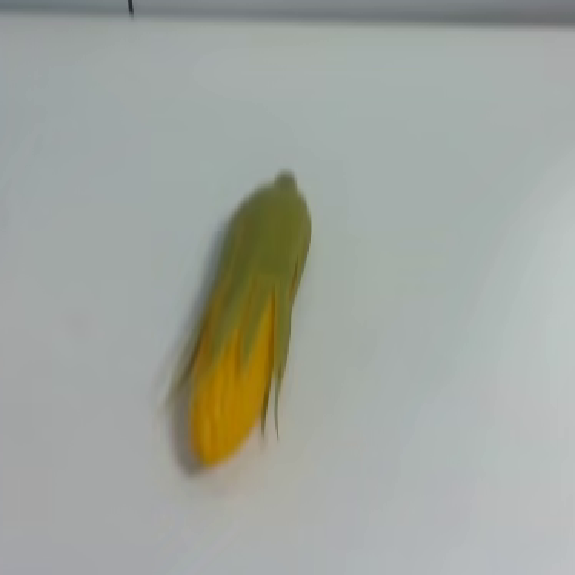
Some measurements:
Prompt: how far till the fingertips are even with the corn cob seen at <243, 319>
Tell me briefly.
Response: Around 0.327 meters forward.

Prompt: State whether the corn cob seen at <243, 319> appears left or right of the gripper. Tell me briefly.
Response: My answer: left.

